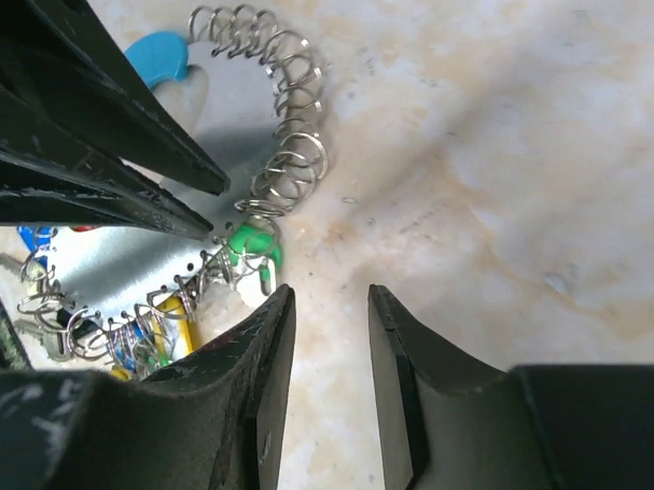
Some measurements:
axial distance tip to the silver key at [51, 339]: 0.031 meters.
